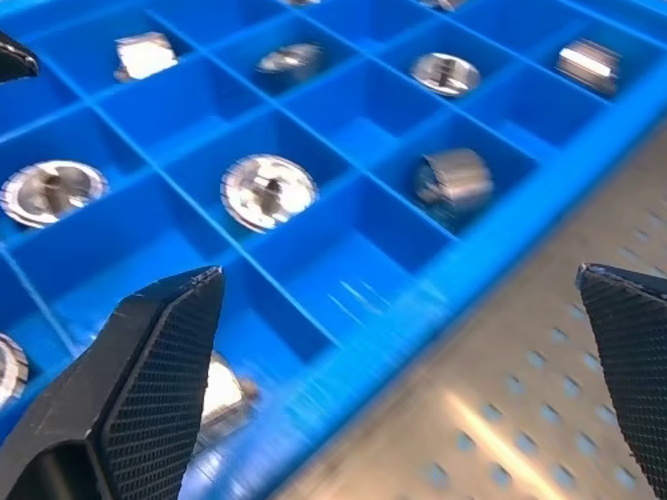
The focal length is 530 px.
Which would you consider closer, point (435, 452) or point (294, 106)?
point (435, 452)

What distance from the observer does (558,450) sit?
199mm

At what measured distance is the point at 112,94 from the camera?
0.225 m

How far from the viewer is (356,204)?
0.225 metres

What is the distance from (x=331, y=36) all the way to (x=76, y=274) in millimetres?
165

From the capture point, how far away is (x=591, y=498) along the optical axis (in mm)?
190

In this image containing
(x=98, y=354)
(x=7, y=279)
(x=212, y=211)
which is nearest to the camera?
(x=98, y=354)

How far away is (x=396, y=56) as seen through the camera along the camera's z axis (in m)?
0.270

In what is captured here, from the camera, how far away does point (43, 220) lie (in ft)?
0.671

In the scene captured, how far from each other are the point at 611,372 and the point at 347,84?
0.199 m

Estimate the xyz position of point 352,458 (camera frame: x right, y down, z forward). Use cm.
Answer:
(0.7, 7.4, 19.1)

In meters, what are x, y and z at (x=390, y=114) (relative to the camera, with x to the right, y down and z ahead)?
(0.029, -0.070, 0.265)

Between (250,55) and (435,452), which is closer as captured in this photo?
(435,452)

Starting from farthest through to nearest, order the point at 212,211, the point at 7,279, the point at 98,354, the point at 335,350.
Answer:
the point at 212,211 > the point at 7,279 > the point at 335,350 > the point at 98,354

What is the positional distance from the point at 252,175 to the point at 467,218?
0.316 feet

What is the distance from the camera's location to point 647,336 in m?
0.082

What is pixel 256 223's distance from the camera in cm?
21.9

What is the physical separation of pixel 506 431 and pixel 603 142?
4.94 inches

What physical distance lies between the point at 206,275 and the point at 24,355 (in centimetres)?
12.8

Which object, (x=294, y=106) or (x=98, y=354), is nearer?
(x=98, y=354)

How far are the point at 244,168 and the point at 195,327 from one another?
0.501ft

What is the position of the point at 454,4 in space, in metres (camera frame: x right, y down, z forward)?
(0.070, -0.142, 0.295)

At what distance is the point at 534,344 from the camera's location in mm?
222
